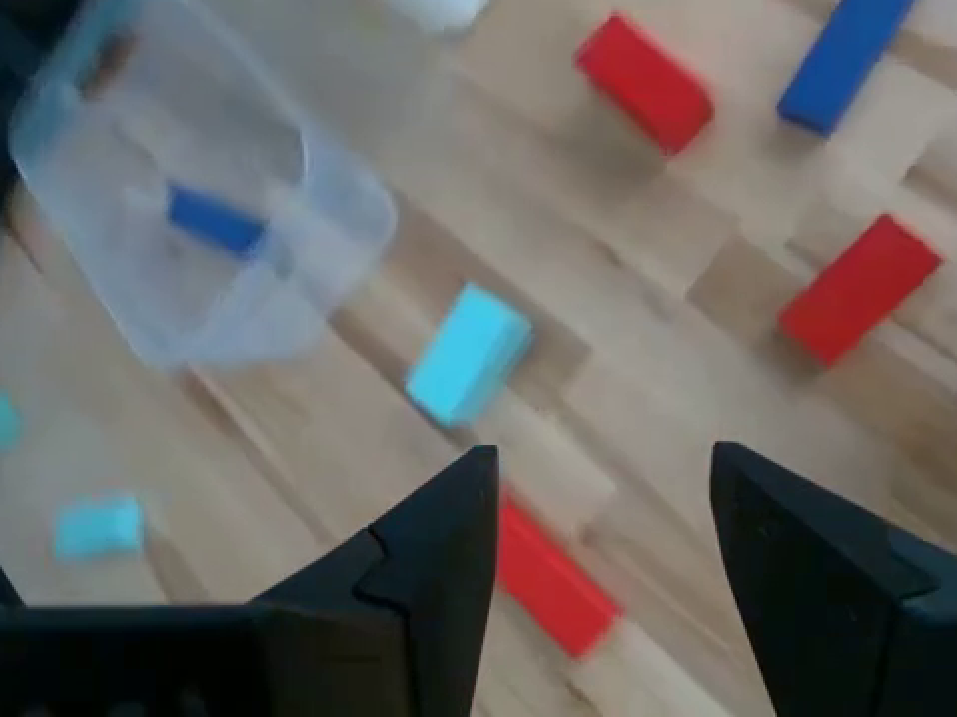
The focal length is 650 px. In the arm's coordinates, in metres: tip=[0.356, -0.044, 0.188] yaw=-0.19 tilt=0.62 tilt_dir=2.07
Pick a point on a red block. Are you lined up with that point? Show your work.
Red block: at (860, 288)
Spot straight below the gripper: (758, 443)
Error right in the picture ≈ 0.043 m
Error up in the picture ≈ 0.063 m
Picture right, in the arm's axes = (cos(yaw), sin(yaw)) = (cos(-0.19), sin(-0.19)) = (0.982, -0.189)
Picture up, in the arm's axes = (-sin(yaw), cos(yaw)) = (0.189, 0.982)
Move = error right × picture right + error up × picture up = 0.043 × (0.982, -0.189) + 0.063 × (0.189, 0.982) = (0.054, 0.054) m
Target = tip + move = (0.356, -0.044) + (0.054, 0.054) = (0.410, 0.010) m
Length of the move = √(0.054² + 0.054²) = 0.076 m
Lined up (within 0.02 m)? 0.076 ≥ 0.02, so no
